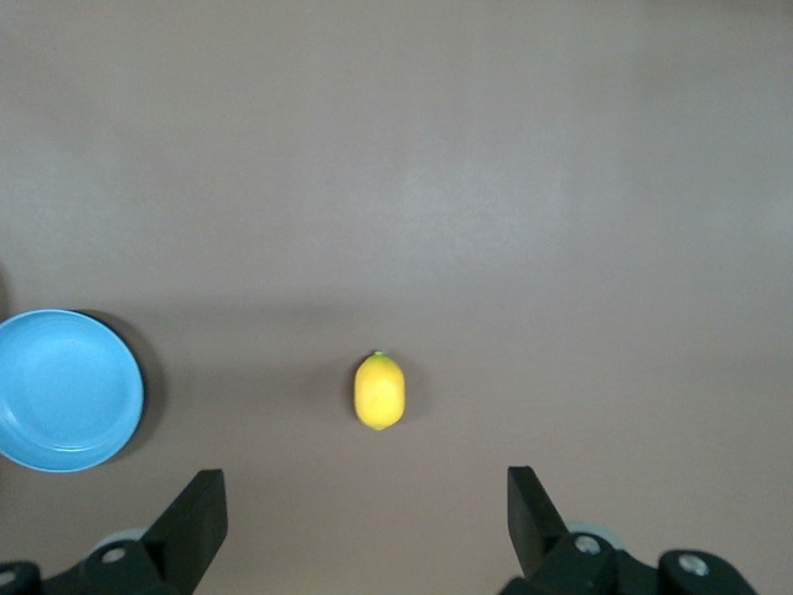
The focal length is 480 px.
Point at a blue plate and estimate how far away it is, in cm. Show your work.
Position in the image: (70, 377)
Endpoints: (71, 311), (71, 471)
Apparent size = 471 - 311 = 160 px
True size: about 19.3 cm
Depth = focal length * true size / apparent size = 480 * 19.3 / 160 = 57.9 cm
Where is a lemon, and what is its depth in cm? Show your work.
Position in the image: (378, 377)
Endpoints: (379, 351), (379, 429)
Apparent size = 429 - 351 = 78 px
True size: about 9.2 cm
Depth = focal length * true size / apparent size = 480 * 9.2 / 78 = 56.6 cm
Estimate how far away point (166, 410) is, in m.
0.60
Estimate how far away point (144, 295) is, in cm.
58.3
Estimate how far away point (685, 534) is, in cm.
64.5
